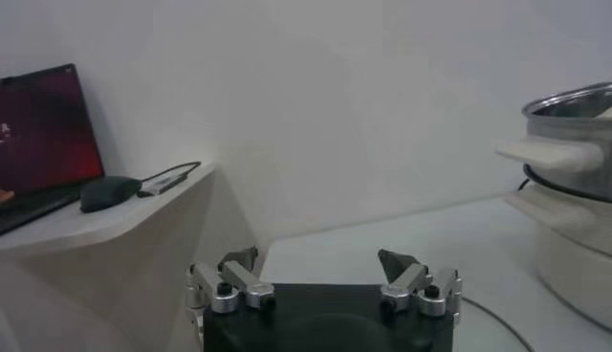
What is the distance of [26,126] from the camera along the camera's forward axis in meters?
0.62

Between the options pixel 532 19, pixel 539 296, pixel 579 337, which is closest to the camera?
pixel 579 337

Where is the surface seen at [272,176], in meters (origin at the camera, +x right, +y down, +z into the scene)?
(-0.074, -0.002, 0.659)

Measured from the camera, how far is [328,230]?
2.244 ft

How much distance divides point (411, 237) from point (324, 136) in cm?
25.0

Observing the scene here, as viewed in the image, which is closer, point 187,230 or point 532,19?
point 532,19

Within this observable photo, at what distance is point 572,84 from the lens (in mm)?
565

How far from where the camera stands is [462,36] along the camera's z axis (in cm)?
55.1

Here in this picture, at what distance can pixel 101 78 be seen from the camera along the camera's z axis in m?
0.62

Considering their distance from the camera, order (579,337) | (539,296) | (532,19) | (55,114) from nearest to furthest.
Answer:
1. (579,337)
2. (539,296)
3. (532,19)
4. (55,114)

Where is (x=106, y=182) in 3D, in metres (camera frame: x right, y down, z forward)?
(-0.288, 0.007, 0.447)

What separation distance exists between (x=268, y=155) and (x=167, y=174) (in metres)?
0.20

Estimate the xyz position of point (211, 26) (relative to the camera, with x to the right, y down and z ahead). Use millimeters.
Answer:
(-176, -277, 575)

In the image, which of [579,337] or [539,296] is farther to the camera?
[539,296]

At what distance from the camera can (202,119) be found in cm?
63.1

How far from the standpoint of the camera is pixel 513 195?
362 millimetres

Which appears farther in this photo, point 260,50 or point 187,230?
point 187,230

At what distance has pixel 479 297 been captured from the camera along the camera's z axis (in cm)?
38.7

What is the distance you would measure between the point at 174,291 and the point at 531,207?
755 millimetres

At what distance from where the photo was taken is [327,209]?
67.3 centimetres

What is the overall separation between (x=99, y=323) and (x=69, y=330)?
8.8cm

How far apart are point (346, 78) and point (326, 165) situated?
0.17 metres

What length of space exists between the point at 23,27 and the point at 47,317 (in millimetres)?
691
